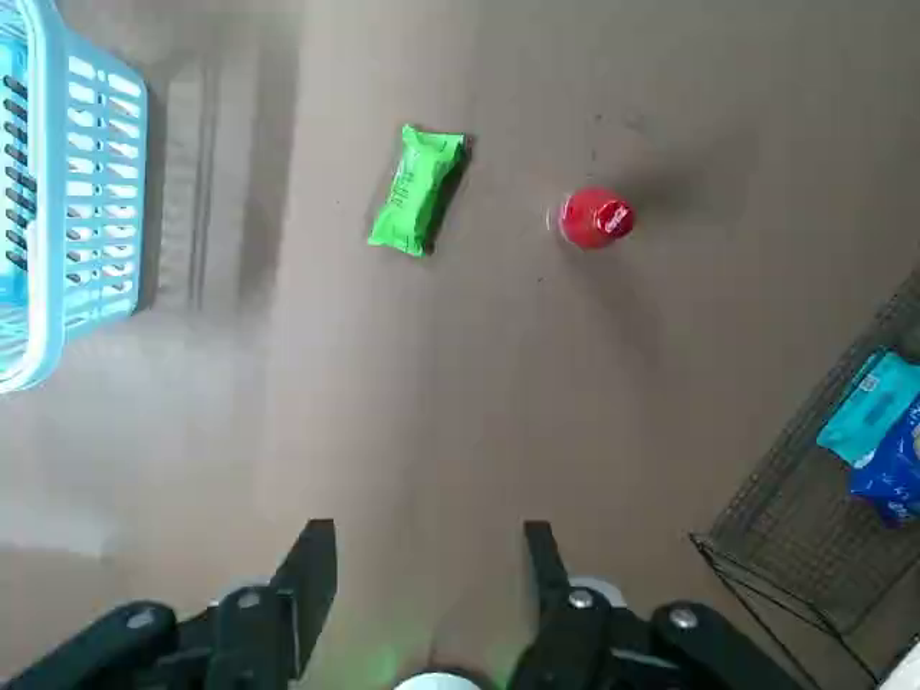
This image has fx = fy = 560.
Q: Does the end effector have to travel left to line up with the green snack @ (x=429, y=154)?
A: Yep
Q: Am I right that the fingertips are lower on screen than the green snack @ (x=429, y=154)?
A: Yep
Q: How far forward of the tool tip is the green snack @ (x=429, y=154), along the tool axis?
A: About 39.8 centimetres
